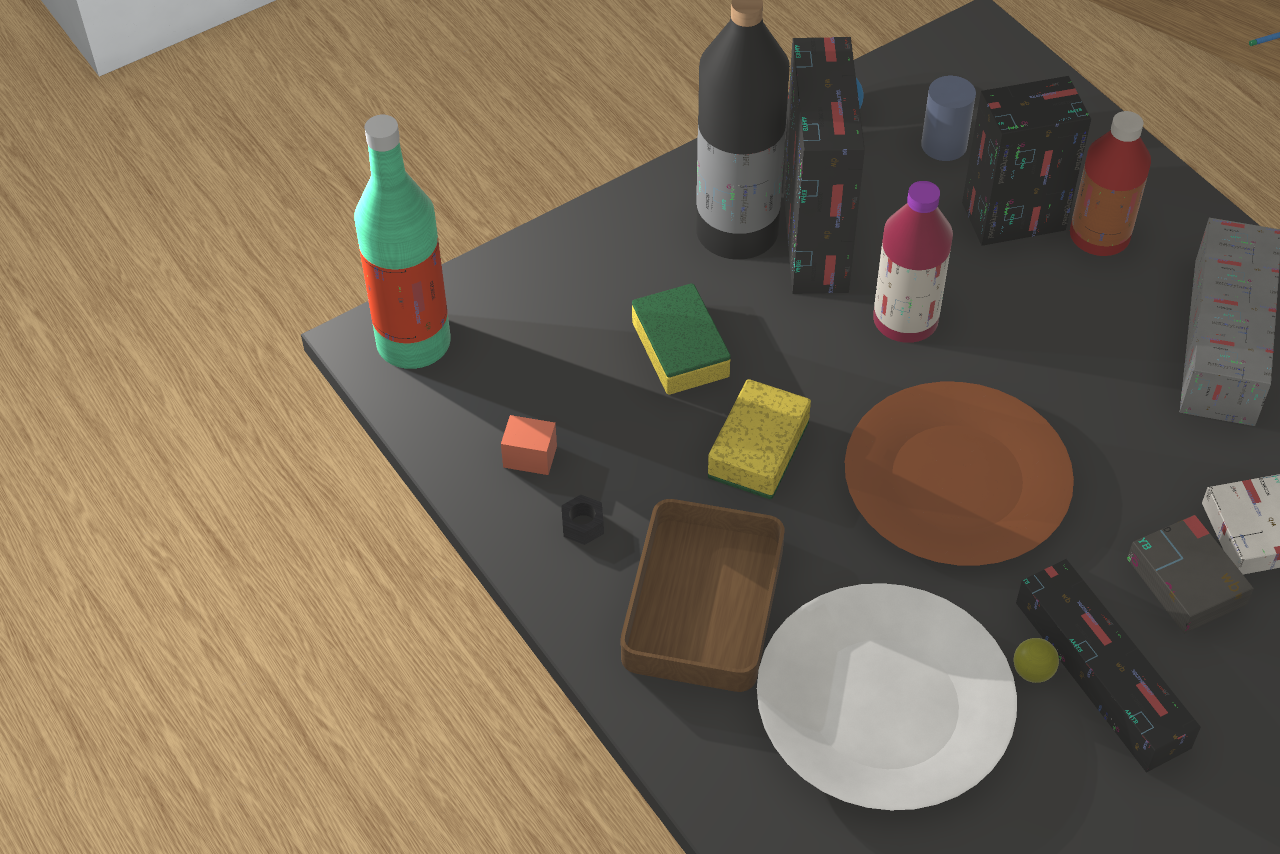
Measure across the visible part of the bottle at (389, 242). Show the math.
True size: about 7.5 cm
Endpoints: (359, 248), (437, 234)
Size in pixels = sqrt((437 - 359)^2 + (248 - 234)^2) = 79 px
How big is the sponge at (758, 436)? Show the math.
True size: about 11.0 cm
Endpoints: (735, 487), (781, 390)
Size in pixels = sqrt((781 - 735)^2 + (487 - 390)^2) = 107 px
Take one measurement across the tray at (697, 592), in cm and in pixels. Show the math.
True size: about 12.8 cm
Endpoints: (635, 580), (770, 608)
Size in pixels = sqrt((770 - 635)^2 + (608 - 580)^2) = 138 px
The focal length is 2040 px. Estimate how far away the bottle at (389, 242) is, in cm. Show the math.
Depth = focal length * true size / size in pixels = 2040 * 7.5 / 79 = 193.7 cm
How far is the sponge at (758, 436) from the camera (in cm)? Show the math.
Depth = focal length * true size / size in pixels = 2040 * 11.0 / 107 = 209.7 cm
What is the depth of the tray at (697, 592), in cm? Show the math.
Depth = focal length * true size / size in pixels = 2040 * 12.8 / 138 = 189.2 cm
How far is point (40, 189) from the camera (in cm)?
317.9
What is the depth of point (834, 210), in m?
2.016
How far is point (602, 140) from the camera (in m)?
3.235
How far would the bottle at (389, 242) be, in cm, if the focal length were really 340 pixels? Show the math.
Depth = focal length * true size / size in pixels = 340 * 7.5 / 79 = 32.3 cm
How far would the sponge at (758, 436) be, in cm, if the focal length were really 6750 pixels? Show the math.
Depth = focal length * true size / size in pixels = 6750 * 11.0 / 107 = 693.9 cm
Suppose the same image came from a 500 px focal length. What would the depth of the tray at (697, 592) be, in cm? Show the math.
Depth = focal length * true size / size in pixels = 500 * 12.8 / 138 = 46.4 cm
